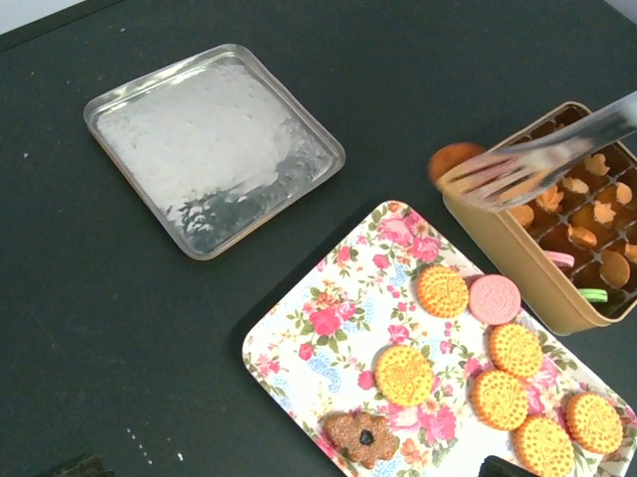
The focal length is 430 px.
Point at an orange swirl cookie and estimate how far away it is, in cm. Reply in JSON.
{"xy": [441, 285], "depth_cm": 38.5}
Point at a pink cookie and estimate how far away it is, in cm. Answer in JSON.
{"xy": [494, 292], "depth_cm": 38.6}
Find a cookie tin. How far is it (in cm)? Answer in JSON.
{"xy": [221, 151], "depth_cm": 40.8}
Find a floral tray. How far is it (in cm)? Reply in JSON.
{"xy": [347, 313], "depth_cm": 36.9}
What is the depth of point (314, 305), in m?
0.366
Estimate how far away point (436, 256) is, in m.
0.407
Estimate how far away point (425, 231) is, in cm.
40.7
